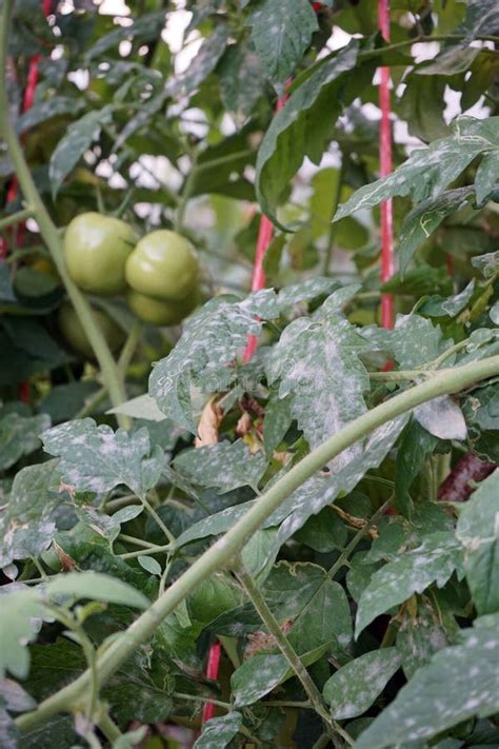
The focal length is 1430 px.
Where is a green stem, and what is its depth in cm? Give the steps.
Location: (185, 195)
Edges: (176, 231), (196, 154)
Size in pixels = sqrt((196 - 176)**2 + (231 - 154)**2) = 80 px
Actual size ~ 6.0 cm
Distance = focal length * actual size / size in pixels = 1430 * 6.0 / 80 = 107.2 cm
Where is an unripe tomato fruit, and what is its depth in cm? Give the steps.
Location: (98, 252)
Edges: (93, 212), (104, 295)
Size in pixels = sqrt((104 - 93)**2 + (295 - 212)**2) = 84 px
Actual size ~ 5.9 cm
Distance = focal length * actual size / size in pixels = 1430 * 5.9 / 84 = 100.4 cm
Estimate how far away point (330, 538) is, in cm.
70.3
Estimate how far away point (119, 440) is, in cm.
71.1
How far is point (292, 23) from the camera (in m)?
0.794
